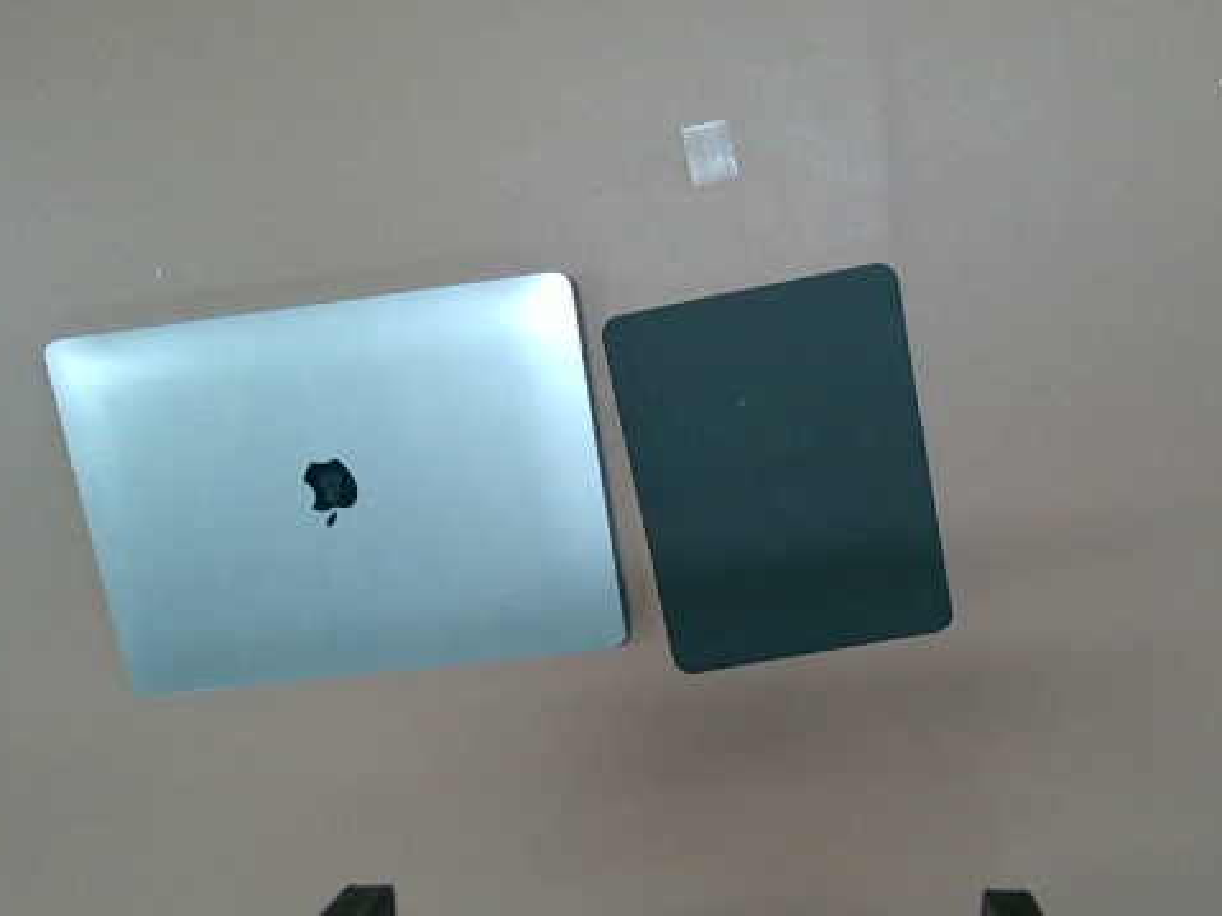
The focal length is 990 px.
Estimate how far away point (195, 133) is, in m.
0.527
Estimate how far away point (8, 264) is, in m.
0.546
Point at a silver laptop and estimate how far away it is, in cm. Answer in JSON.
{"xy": [332, 488], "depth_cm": 55.4}
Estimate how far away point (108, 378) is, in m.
0.548
